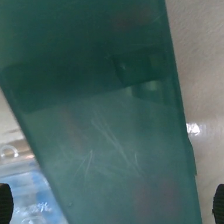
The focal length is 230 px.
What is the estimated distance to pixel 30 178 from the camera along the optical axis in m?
0.134

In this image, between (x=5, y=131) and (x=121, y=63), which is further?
(x=5, y=131)

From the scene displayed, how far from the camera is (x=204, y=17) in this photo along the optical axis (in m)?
0.098

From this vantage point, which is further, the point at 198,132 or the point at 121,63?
the point at 198,132

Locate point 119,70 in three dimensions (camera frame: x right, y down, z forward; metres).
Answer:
(0.003, -0.016, 0.090)

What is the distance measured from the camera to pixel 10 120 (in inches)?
4.86

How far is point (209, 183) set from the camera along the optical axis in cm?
13.5

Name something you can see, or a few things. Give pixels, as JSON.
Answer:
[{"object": "clear packet", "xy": [13, 171]}, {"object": "plate", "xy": [95, 107]}]

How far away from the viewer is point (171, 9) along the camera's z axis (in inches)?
3.84

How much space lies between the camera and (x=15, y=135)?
0.417 ft

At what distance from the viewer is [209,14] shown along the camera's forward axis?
9.8 centimetres

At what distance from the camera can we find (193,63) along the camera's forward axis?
107 millimetres

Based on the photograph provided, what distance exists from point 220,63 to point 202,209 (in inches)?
3.62

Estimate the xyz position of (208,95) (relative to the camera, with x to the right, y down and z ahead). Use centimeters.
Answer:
(4.7, -0.8, 11.3)

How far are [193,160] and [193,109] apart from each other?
29mm

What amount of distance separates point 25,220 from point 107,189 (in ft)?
0.198

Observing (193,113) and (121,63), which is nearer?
(121,63)
